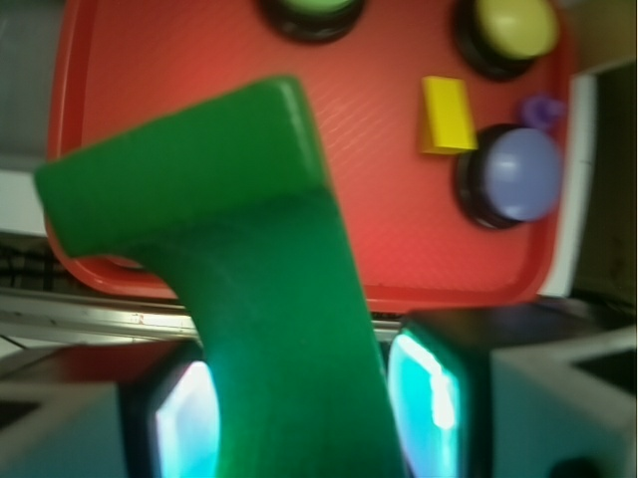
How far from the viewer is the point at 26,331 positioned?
0.242m

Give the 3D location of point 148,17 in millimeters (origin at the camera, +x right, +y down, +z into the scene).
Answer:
(-111, -162, 221)

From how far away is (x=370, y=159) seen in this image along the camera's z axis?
251 mm

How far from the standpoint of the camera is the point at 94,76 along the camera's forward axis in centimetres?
22.5

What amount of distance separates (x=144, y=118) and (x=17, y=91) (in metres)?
0.108

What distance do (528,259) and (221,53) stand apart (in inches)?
11.81

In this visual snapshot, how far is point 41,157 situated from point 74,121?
0.128 ft

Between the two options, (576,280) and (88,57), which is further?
(576,280)

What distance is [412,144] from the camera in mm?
252

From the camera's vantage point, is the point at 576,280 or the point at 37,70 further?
the point at 576,280

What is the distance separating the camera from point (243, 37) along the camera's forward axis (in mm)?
230

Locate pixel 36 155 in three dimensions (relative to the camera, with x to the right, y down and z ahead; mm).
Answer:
(-201, -66, 232)

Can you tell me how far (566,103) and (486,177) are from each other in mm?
114

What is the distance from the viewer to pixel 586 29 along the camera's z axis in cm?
25.6

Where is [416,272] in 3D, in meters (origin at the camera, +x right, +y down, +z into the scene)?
(0.092, 0.023, 0.267)

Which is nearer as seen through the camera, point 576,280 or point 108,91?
point 108,91

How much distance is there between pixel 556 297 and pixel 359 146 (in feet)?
0.758

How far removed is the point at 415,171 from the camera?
0.838ft

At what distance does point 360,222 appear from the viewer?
257mm

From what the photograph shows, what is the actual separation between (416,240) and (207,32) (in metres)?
0.221

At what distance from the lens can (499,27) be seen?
0.234m
